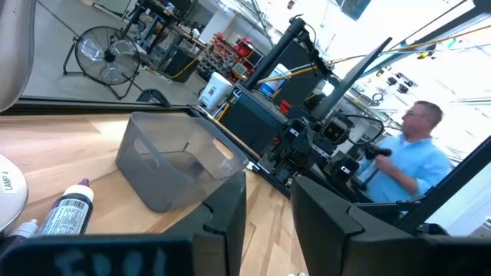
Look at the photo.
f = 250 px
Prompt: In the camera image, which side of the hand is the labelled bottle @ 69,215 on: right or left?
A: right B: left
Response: B: left

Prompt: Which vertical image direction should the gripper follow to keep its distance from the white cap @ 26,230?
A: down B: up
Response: B: up

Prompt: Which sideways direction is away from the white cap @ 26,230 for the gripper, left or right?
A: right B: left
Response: A: right

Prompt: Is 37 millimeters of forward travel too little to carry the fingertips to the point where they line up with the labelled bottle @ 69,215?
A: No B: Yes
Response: B: Yes

